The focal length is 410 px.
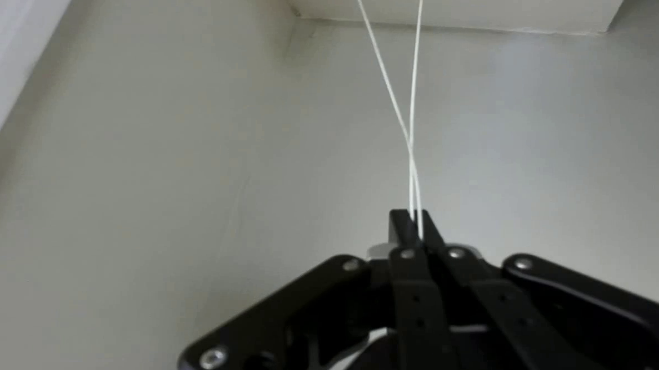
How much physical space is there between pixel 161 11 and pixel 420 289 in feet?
1.32

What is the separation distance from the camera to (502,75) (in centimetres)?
56.9

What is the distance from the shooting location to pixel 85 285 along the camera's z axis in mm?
360

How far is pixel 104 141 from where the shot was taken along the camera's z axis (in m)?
0.36

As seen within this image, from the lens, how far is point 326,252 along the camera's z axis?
0.54m

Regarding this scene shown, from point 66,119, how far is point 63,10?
3.19 inches

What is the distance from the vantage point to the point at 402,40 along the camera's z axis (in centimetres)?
62.6

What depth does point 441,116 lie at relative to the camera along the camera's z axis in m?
0.57

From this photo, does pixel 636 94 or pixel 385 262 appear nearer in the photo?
pixel 385 262

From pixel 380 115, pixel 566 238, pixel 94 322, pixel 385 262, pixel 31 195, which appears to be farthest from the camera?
pixel 380 115

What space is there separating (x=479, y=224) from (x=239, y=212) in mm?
320

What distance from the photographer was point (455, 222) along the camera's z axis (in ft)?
1.70

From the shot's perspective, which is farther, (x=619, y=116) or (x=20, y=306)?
(x=619, y=116)

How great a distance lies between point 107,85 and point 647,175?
1.956ft

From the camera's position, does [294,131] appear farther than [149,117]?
Yes

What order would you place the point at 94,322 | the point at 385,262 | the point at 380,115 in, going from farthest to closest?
the point at 380,115 → the point at 94,322 → the point at 385,262

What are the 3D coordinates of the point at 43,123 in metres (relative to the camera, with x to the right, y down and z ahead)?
(-0.210, -0.045, 0.304)

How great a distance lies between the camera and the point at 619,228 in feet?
1.57

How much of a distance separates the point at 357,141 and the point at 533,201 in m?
0.24

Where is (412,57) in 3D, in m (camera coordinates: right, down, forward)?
(0.126, -0.193, 0.612)

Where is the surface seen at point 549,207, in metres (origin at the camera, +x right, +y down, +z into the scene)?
(0.274, 0.028, 0.501)

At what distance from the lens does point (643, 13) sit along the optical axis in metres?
0.55

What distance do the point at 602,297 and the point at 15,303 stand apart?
0.37 m
